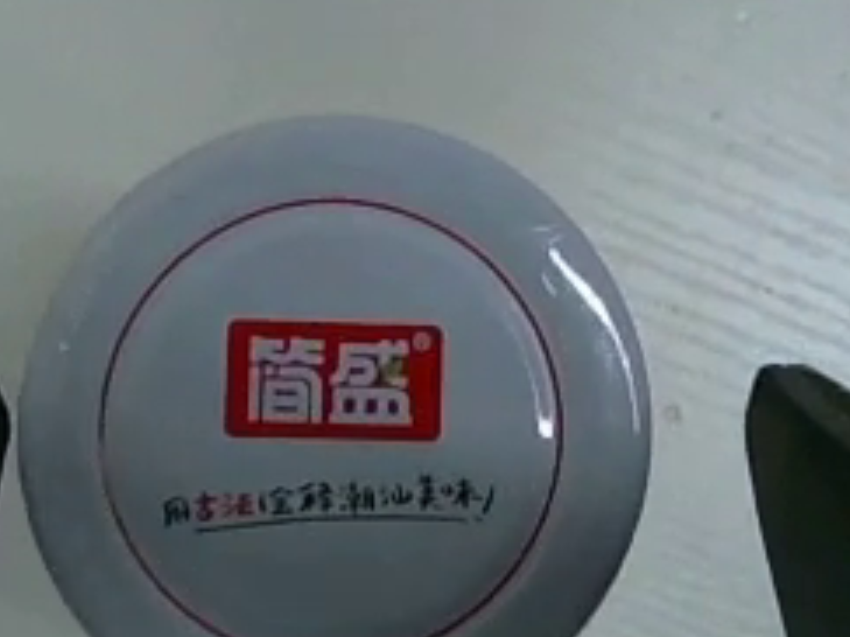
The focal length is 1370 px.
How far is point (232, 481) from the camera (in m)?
0.129
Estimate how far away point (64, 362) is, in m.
0.131
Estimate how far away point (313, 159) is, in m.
0.133
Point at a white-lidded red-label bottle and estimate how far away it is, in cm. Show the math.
Location: (334, 428)
Edge pixels: (22, 430), (645, 430)
Size in pixels = 645 - 22 = 623 px
Real size: about 6.1 cm
Depth = focal length * real size / size in pixels = 1370 * 6.1 / 623 = 13.4 cm
